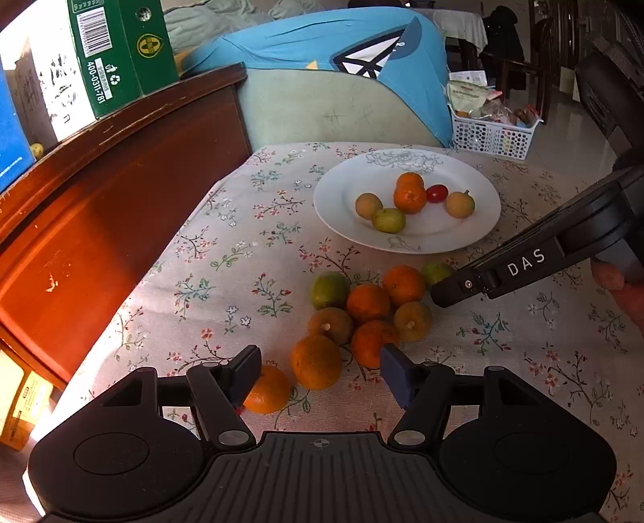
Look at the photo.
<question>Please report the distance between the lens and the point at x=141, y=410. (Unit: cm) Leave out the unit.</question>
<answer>6</answer>
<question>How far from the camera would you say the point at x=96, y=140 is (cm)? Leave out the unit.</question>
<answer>19</answer>
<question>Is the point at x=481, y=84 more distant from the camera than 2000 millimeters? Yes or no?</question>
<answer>No.</answer>
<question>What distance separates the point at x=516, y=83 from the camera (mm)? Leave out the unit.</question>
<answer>1653</answer>
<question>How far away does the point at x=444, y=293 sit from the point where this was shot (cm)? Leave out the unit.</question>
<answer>19</answer>
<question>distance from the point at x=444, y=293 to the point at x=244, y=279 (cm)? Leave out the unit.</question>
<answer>17</answer>
